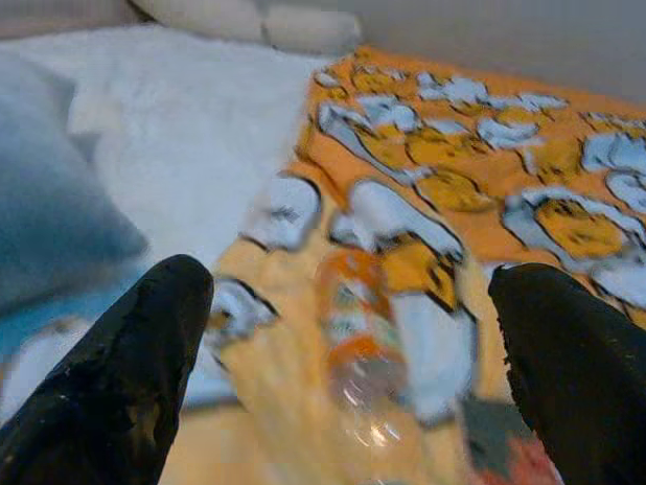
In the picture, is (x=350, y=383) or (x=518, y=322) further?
(x=350, y=383)

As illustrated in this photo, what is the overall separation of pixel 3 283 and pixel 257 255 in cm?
17.9

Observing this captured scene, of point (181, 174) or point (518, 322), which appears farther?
point (181, 174)

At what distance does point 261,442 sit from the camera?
0.198 metres

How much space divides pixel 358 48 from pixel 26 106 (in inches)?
37.91

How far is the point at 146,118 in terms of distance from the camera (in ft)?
2.277

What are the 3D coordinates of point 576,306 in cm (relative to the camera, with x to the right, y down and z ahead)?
(4.6, 1.2, 7.7)

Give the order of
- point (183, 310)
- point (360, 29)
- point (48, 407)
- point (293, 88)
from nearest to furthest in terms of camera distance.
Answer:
point (48, 407) → point (183, 310) → point (293, 88) → point (360, 29)

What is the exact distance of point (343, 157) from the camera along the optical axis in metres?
0.478

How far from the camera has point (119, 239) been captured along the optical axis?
310 mm

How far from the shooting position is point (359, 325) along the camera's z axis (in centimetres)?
26.8

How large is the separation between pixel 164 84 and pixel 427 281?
2.378 ft

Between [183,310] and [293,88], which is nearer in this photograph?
[183,310]

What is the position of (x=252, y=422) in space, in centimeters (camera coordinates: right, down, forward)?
(-3.4, 8.6, 20.2)

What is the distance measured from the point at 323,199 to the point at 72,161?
227mm

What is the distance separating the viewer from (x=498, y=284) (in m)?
0.103

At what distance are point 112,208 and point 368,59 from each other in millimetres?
908

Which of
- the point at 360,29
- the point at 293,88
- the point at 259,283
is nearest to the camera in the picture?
the point at 259,283

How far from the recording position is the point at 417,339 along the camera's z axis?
0.310 meters

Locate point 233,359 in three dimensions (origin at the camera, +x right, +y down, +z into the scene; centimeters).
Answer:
(-5.7, 7.4, 26.8)

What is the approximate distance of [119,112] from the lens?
27.68 inches

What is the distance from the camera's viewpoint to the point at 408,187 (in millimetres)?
489

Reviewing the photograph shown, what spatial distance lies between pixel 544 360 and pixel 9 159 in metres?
0.336
